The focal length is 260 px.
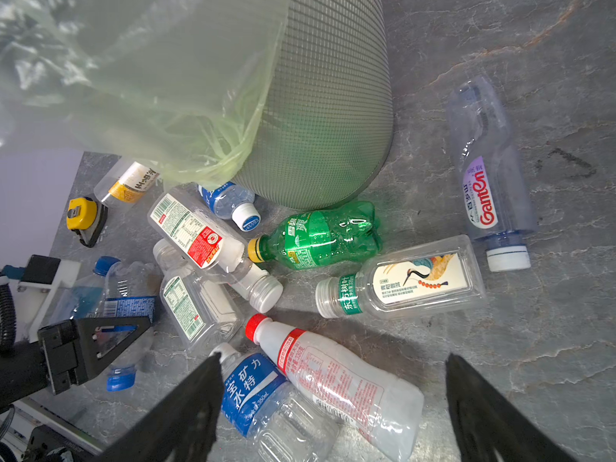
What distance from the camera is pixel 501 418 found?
66 millimetres

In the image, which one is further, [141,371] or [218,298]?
[141,371]

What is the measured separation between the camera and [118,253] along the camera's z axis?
503 millimetres

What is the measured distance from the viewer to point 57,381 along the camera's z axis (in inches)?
12.05

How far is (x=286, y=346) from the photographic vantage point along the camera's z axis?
0.280 m

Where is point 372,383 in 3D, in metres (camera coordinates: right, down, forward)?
(0.058, 0.126, 0.229)

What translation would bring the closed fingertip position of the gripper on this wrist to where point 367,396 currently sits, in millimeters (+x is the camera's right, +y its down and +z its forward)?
(39, 85, 129)

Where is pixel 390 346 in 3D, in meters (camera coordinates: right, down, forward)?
(0.091, 0.117, 0.277)

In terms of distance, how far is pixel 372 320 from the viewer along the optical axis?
0.290 metres

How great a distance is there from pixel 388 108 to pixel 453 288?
181mm

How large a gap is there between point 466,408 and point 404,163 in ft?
0.902

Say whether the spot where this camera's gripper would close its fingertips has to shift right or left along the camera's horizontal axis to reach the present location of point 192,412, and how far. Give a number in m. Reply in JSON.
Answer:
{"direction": "left", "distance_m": 0.049}

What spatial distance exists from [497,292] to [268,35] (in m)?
0.281

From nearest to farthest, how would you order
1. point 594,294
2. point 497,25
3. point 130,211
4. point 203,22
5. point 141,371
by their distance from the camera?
1. point 203,22
2. point 594,294
3. point 497,25
4. point 141,371
5. point 130,211

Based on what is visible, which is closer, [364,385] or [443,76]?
[364,385]

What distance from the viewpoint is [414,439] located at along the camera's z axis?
0.207 metres

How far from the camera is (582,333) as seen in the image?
0.211 metres

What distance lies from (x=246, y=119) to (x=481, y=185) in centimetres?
21.1

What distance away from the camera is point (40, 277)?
334mm

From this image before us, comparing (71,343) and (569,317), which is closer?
(569,317)

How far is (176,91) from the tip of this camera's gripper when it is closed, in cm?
11.9

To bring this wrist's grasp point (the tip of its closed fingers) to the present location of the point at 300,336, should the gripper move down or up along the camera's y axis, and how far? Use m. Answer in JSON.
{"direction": "down", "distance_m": 0.057}

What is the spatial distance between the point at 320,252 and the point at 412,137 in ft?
0.591

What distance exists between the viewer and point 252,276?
32.4 cm

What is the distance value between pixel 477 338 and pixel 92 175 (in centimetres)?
74.3

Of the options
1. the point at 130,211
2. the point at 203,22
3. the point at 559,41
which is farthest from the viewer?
the point at 130,211

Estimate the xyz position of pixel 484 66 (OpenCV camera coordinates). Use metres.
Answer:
(0.216, -0.188, 0.292)
